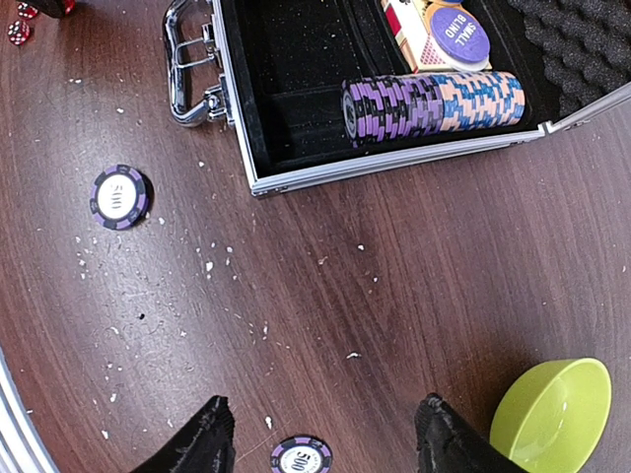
**Question:** If someone said the camera shows the metal handle at pixel (x=213, y=107) on the gripper's right, would you agree or disagree?
**Answer:** disagree

**Question:** If a spotlight crossed the photo starting at the left edge, would it light the lime-green bowl at pixel (x=550, y=416) before or after lighting the centre?
**Answer:** after

